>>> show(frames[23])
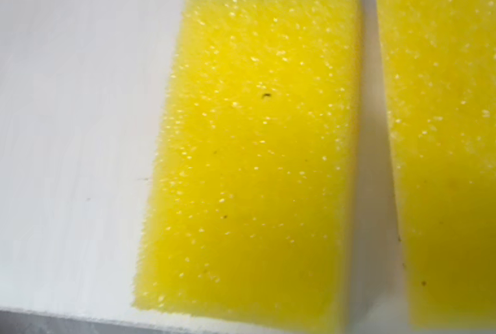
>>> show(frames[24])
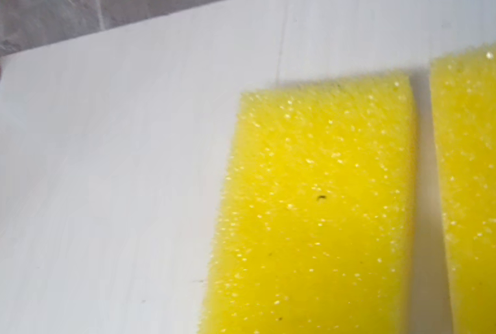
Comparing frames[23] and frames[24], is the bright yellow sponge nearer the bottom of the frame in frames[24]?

Yes.

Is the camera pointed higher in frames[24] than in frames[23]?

Yes.

